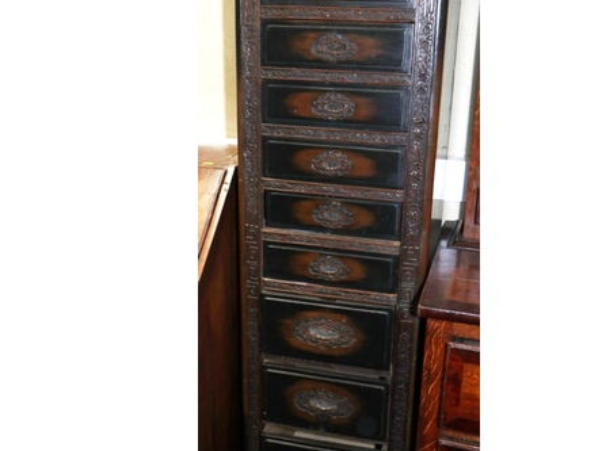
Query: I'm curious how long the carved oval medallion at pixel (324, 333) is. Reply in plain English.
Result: The longest measurement of the carved oval medallion at pixel (324, 333) is around 0.5 feet.
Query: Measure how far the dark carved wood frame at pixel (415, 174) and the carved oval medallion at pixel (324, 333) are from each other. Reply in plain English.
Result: The distance of the dark carved wood frame at pixel (415, 174) from the carved oval medallion at pixel (324, 333) is about 1.4 feet.
